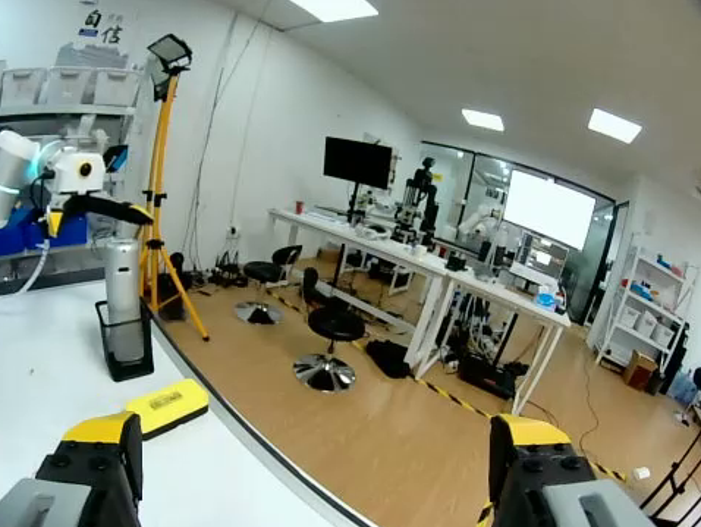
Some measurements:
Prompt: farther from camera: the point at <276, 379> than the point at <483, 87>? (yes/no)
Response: No.

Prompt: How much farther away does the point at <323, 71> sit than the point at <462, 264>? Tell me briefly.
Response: Estimated 132 centimeters.

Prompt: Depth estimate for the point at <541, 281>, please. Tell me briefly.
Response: Around 170 centimeters.

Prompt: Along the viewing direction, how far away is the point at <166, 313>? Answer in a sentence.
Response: I'd say 192 centimeters.

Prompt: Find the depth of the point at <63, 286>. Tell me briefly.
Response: 49 centimeters, roughly.

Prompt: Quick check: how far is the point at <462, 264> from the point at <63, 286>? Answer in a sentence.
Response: It's about 199 centimeters.

